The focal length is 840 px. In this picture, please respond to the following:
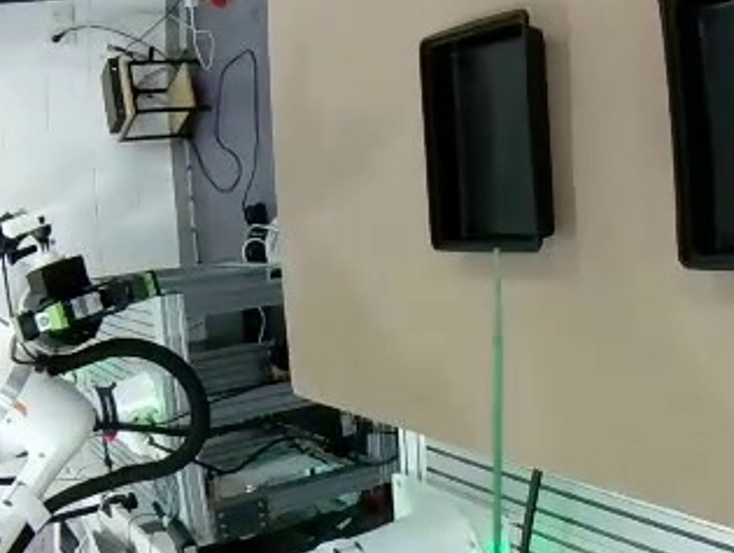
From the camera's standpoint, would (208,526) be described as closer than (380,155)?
No

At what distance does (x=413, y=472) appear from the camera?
108.3cm

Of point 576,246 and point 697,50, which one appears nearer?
point 697,50

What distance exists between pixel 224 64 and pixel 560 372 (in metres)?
2.818

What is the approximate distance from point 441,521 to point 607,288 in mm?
492

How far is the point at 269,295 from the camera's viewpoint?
2.111 m

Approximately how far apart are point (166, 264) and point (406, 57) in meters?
2.986

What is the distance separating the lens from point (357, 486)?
2.278 metres

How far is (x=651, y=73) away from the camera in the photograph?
1.835ft

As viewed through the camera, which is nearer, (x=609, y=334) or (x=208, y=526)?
(x=609, y=334)

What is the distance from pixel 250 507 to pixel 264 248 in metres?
1.089

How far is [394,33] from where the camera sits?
0.806 meters

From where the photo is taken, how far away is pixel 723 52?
0.502 m

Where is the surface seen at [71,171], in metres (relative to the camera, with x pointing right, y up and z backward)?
(-1.253, 0.465, -3.377)

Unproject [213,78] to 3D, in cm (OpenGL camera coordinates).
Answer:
(-63.8, 81.6, -333.4)

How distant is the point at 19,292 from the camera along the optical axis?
0.845m

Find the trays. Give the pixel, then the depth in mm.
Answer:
(488, 129), 706 mm

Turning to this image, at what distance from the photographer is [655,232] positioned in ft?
1.870
